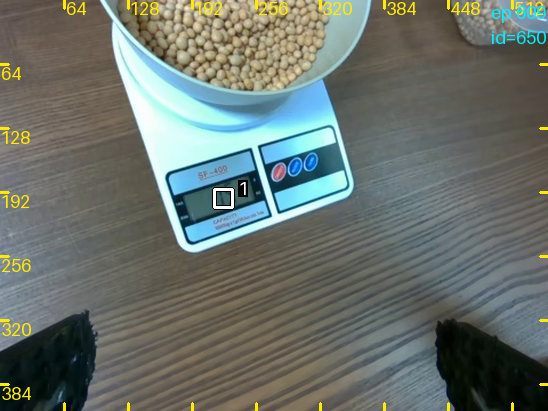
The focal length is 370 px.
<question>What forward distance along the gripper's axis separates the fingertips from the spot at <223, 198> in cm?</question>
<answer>About 18.4 cm.</answer>
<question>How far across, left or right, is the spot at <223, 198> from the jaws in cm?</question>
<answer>Left by 3.9 cm.</answer>
